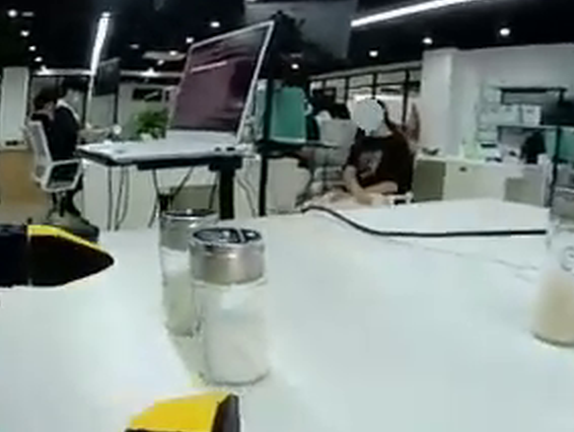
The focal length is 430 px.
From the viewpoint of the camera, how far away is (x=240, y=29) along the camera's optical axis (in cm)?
87.8

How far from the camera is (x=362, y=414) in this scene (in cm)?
22.0

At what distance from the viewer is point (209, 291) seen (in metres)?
0.24

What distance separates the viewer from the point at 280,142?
2010mm

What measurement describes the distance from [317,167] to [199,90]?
1719 millimetres

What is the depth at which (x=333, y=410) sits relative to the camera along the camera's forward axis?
22.5 centimetres

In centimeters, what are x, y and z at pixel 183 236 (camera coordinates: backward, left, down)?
(-30.4, 7.5, 1.4)

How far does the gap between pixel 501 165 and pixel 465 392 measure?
3.59m

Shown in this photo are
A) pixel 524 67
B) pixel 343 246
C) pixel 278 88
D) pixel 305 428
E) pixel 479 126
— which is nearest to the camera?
pixel 305 428

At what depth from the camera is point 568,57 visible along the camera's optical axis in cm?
441.1

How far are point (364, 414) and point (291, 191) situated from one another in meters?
2.29

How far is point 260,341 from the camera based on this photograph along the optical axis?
0.837ft

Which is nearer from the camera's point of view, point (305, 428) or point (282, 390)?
point (305, 428)

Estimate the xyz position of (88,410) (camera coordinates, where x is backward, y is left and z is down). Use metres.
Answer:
(-0.213, 0.123, 0.109)

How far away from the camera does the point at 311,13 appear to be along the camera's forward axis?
2.01 meters

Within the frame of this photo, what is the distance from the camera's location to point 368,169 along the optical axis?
2.35 metres

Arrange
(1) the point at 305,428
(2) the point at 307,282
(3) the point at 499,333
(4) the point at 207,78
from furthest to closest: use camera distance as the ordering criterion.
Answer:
(4) the point at 207,78
(2) the point at 307,282
(3) the point at 499,333
(1) the point at 305,428

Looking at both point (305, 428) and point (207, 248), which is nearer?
point (305, 428)

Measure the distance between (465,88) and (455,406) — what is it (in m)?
6.17

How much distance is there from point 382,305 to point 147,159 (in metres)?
0.48

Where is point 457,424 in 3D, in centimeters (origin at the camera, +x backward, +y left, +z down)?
(-20.1, -8.6, 11.6)

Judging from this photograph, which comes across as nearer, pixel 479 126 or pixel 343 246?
pixel 343 246

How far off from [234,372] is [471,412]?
140 mm
